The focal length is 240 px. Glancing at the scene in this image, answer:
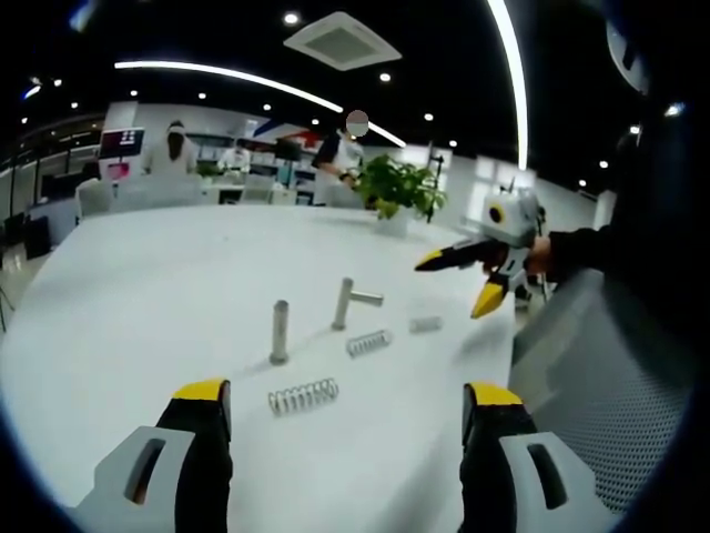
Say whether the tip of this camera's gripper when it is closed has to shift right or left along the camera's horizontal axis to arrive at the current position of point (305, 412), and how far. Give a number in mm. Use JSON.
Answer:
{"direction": "left", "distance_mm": 40}

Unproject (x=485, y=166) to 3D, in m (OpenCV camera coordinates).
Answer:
(2.433, -2.004, 3.535)

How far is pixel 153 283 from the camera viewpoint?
9.78 inches

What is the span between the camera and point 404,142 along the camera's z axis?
171.23 inches

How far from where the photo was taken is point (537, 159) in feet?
9.496

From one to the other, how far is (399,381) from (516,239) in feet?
0.766

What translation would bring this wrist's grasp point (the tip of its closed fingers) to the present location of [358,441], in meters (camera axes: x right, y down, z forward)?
(0.000, 0.060, 0.021)

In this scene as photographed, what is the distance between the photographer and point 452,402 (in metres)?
0.183

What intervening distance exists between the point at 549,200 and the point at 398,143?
10.658 ft

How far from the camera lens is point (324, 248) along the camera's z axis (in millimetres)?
585

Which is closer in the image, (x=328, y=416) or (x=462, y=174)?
(x=328, y=416)

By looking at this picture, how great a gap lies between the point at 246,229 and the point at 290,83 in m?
4.174

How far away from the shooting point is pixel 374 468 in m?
0.117

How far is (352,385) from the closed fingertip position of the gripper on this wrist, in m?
0.083

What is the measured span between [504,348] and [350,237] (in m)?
0.585

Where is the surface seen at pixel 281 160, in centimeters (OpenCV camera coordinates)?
(-126.8, -198.3, 362.7)

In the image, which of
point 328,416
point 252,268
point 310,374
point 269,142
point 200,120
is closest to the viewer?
point 328,416

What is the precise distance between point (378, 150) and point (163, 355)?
5364mm

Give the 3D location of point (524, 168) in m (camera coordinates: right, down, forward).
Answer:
(3.081, -1.919, 3.114)

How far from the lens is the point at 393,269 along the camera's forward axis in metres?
0.529

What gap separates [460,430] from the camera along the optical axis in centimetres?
15.2

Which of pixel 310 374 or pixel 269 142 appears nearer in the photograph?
pixel 310 374

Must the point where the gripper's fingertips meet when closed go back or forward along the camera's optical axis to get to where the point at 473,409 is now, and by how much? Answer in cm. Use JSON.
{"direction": "back", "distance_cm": 3.9}

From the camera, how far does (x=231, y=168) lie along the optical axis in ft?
9.497

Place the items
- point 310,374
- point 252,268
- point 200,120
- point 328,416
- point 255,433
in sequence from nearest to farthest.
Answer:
point 255,433 → point 328,416 → point 310,374 → point 252,268 → point 200,120

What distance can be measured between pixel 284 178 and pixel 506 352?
13.291 ft

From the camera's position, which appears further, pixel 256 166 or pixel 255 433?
pixel 256 166
